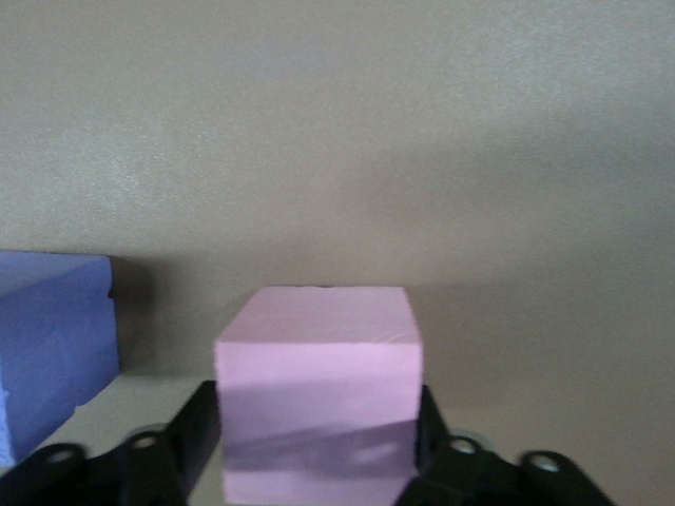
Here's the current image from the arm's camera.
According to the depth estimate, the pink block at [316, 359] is 120 mm from the camera.
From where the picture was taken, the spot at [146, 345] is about 189 mm away.
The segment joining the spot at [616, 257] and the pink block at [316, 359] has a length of 136 mm.
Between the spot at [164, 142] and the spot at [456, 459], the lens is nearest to the spot at [456, 459].
